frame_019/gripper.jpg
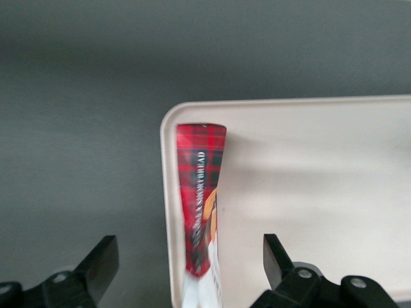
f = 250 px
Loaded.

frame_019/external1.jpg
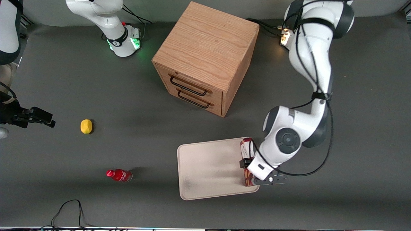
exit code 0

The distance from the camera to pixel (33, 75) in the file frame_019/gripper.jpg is 0.27 m.
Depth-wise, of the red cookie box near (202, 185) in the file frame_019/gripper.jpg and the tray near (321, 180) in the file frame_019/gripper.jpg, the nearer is the red cookie box.
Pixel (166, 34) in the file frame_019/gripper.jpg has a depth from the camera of 0.28 m.
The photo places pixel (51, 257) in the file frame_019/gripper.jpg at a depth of 0.29 m.
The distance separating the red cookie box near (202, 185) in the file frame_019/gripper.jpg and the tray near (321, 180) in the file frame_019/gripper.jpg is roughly 0.18 m.
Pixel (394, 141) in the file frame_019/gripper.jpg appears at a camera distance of 0.31 m.
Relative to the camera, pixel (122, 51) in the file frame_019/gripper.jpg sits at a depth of 0.28 m.
